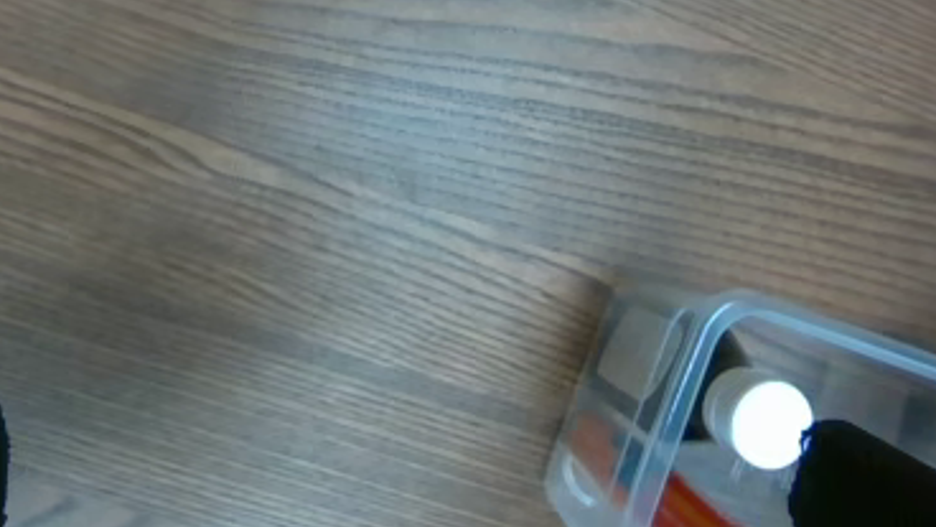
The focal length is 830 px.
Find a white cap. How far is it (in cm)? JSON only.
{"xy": [759, 411], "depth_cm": 27.3}
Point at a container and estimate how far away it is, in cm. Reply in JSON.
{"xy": [916, 418], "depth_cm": 41.3}
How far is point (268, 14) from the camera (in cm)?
35.6
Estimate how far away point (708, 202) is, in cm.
39.2
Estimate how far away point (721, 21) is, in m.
0.392
